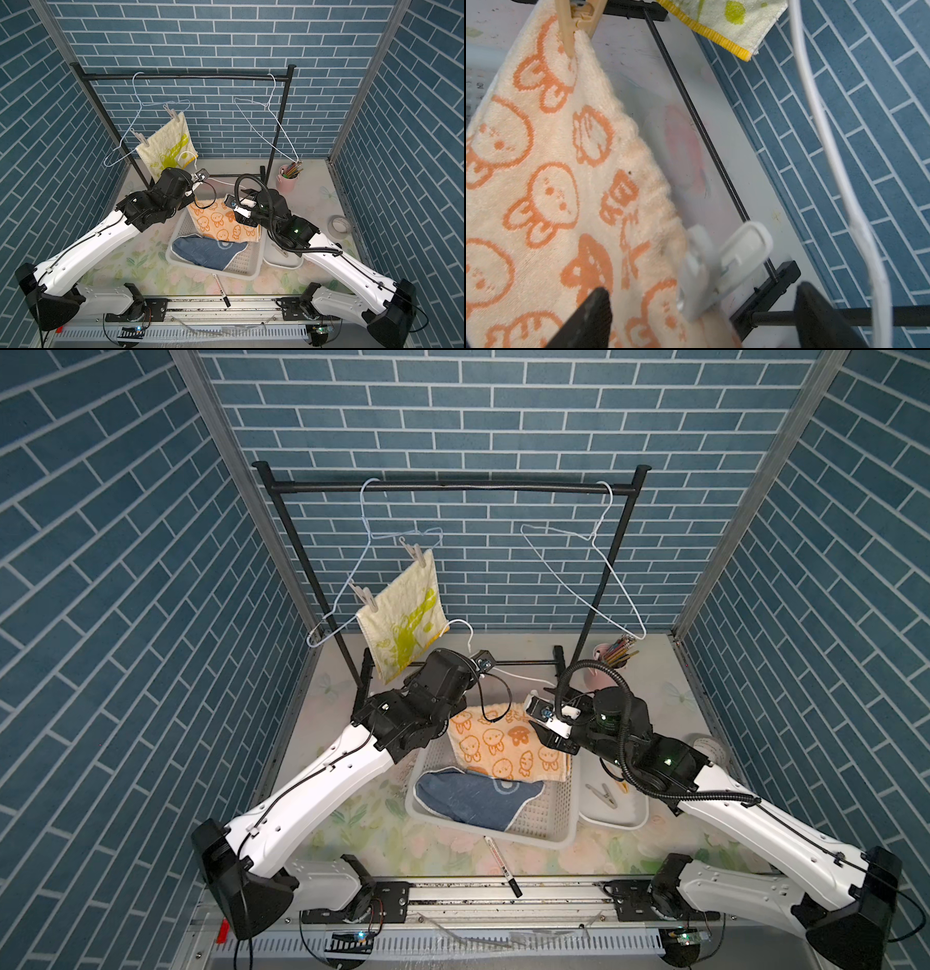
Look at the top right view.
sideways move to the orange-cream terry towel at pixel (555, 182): 11.1 centimetres left
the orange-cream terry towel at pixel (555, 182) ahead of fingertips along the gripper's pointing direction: 11.4 centimetres
